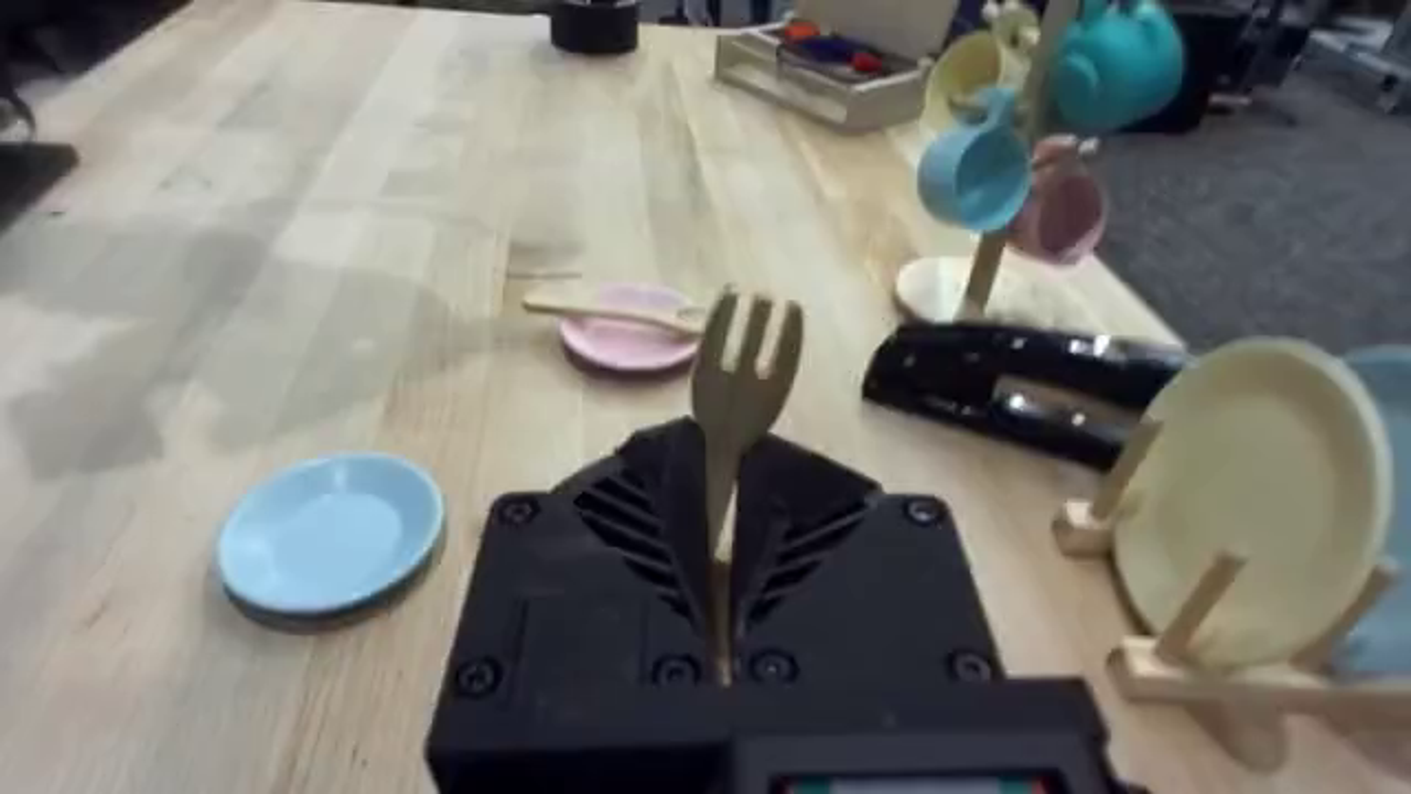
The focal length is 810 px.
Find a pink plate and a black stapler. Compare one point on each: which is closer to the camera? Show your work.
Pink plate: pixel (625, 345), depth: about 42.5 cm
Black stapler: pixel (1050, 389), depth: about 38.2 cm
Compare the depths: 38.2 < 42.5
Answer: black stapler
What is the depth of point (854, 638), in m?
0.12
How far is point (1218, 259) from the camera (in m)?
2.53
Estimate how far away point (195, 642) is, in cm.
27.5
